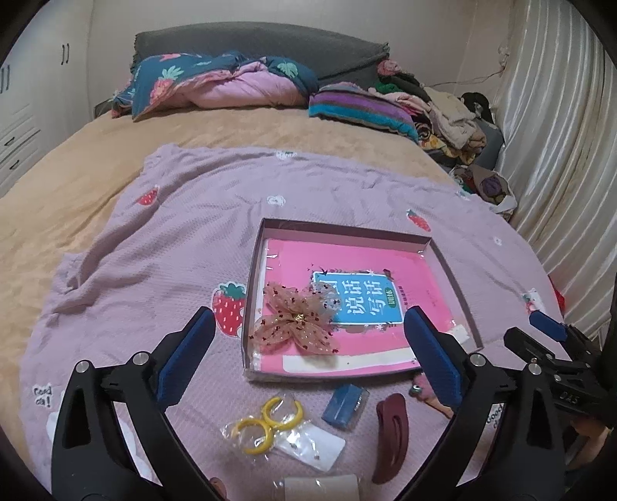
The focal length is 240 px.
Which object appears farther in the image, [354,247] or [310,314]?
[354,247]

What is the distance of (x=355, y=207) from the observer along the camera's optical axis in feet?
1.54

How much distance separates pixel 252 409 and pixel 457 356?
0.20 m

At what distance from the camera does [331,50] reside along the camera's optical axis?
55.97 inches

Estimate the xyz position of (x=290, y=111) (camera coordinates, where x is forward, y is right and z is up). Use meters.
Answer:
(1.058, -0.090, 0.671)

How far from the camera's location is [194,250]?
30.9cm

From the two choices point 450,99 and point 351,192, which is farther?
point 450,99

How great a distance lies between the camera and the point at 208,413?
0.570 feet

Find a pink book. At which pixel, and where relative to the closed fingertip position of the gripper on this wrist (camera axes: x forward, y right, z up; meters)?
(347, 266), offset (0.226, 0.060, 0.003)

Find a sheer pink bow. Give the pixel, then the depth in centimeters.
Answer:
[297,320], 25.0 centimeters

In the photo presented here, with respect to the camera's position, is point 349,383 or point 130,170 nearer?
point 349,383

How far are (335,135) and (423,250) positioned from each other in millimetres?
635

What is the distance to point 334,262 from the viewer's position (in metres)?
0.36

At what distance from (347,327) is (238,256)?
17.7cm

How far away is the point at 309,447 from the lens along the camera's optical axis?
0.16 meters

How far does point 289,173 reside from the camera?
20.52 inches

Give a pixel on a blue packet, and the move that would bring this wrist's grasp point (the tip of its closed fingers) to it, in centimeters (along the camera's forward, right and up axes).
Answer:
(344, 405), offset (5.2, 3.4, -11.3)

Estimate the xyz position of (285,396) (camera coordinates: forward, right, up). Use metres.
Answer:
(0.205, -0.023, -0.153)

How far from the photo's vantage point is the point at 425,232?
17.99 inches

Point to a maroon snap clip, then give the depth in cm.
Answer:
(391, 434), 16.9 cm

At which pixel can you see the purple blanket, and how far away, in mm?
(162, 247), 296 mm

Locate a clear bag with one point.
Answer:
(270, 420)

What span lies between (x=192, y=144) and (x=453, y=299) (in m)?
0.76
